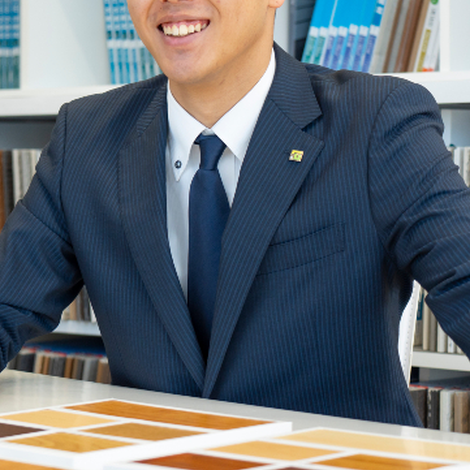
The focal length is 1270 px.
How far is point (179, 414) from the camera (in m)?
1.36
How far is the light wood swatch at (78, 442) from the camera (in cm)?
118.8
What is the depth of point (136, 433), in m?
1.25
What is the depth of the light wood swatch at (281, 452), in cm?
116.9
